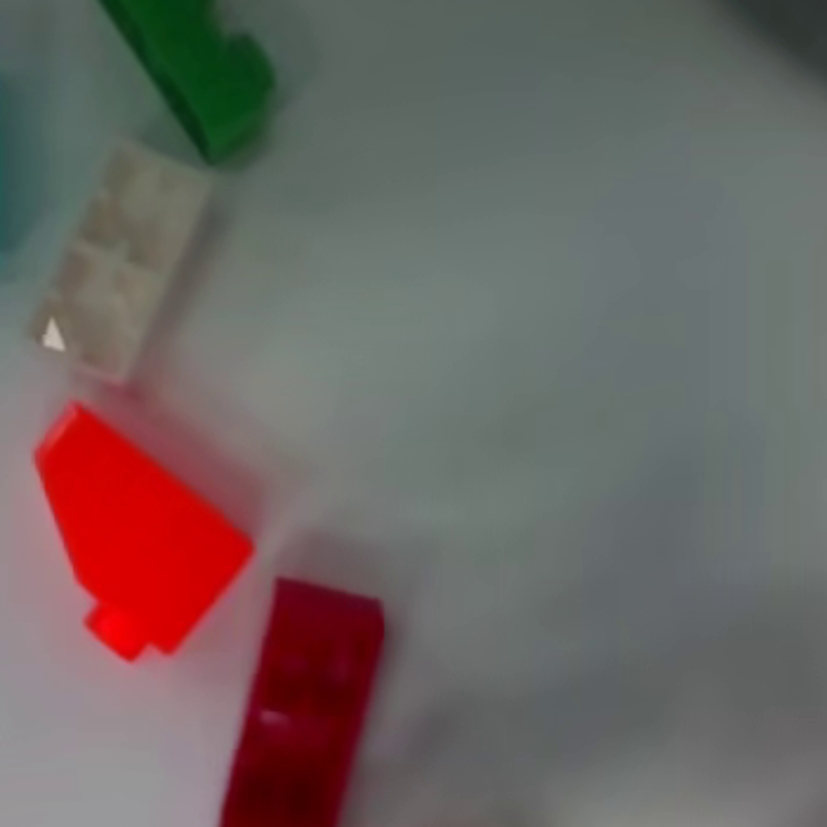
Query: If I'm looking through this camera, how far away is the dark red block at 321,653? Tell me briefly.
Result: Approximately 0.194 m.
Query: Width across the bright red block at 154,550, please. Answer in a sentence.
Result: My estimate is 0.019 m.
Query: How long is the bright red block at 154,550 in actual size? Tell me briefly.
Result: 0.028 m.
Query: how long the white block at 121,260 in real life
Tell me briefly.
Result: around 0.032 m
